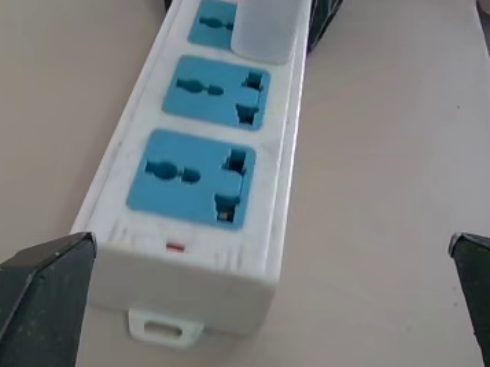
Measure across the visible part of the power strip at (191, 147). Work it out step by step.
True size ≈ 5.7 cm
Edge pixels: (121, 117), (289, 191)
Size in the image = √((289 − 121)² + (191 − 117)²) = 184 px
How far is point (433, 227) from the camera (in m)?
0.20
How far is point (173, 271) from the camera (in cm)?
13.9
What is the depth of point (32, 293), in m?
0.07
